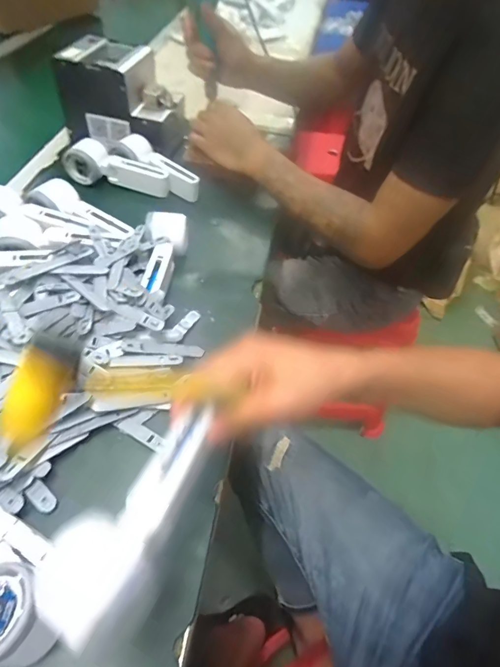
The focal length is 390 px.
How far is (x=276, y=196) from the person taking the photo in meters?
0.62

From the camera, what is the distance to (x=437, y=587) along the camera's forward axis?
46.2 cm

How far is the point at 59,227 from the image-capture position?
528 millimetres

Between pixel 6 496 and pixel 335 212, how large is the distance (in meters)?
0.52

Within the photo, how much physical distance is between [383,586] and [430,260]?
1.830 feet

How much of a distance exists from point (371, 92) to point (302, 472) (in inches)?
22.94

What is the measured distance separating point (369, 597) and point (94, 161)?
729 mm

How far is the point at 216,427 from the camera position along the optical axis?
305 millimetres

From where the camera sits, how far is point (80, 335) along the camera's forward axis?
431mm

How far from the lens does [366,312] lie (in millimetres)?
768

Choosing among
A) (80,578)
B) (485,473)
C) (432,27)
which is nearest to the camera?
(80,578)

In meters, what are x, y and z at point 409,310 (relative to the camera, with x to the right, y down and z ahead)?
(0.316, -0.046, 0.783)

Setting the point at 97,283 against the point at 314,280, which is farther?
the point at 314,280

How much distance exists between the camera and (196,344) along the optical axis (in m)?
0.49

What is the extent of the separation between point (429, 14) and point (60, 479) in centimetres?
74.5

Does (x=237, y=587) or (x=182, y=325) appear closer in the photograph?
(x=182, y=325)

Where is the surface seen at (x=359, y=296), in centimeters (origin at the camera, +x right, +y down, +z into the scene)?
(20.9, -7.1, 75.5)

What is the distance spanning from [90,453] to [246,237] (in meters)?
0.39

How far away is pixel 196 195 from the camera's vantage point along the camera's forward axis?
659 mm

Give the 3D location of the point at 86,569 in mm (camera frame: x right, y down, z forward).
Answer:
(-103, 148, 248)

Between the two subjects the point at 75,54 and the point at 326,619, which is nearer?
the point at 326,619

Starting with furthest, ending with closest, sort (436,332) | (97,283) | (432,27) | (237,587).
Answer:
(436,332)
(237,587)
(432,27)
(97,283)

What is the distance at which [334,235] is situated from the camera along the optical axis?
0.60 metres
